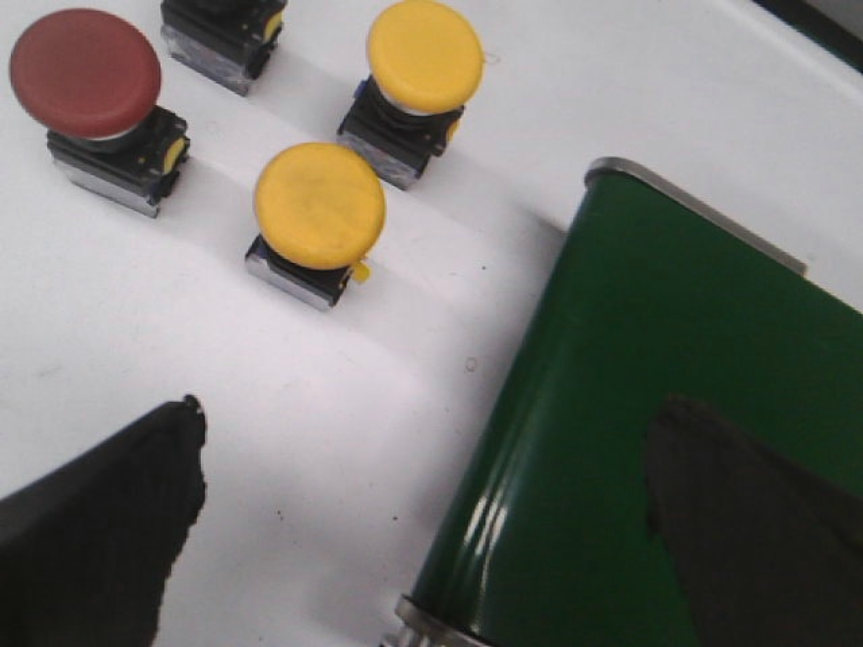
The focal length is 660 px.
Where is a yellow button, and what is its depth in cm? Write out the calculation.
Position in the image: (318, 194)
Endpoints: (255, 206), (384, 206)
Apparent size = 384 - 255 = 129 px
Actual size ≈ 3.7 cm
Depth = focal length * actual size / apparent size = 660 * 3.7 / 129 = 18.9 cm
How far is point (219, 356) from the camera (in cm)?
24.5
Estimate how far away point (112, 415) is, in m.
0.231
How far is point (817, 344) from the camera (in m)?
0.229
